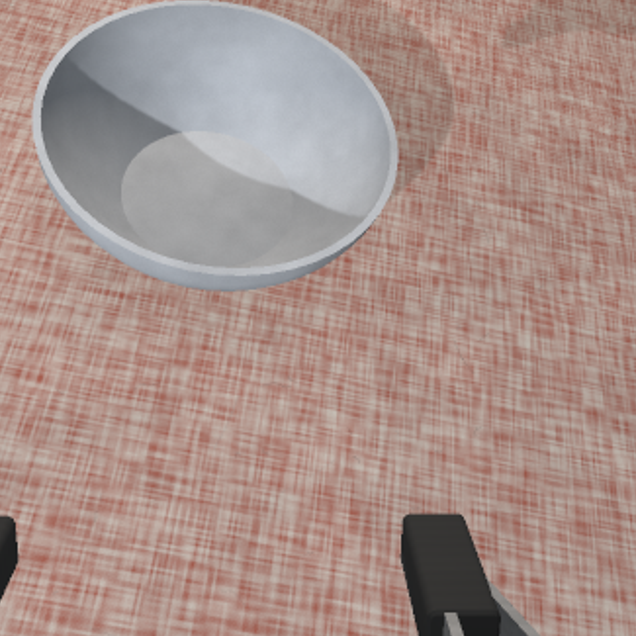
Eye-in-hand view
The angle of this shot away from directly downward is 33 degrees.
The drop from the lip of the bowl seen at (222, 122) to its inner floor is 6.1 cm.
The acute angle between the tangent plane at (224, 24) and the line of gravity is 14 degrees.
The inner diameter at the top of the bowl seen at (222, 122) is 17.8 cm.
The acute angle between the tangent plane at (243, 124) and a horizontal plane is 41 degrees.
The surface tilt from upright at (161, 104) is 46 degrees.
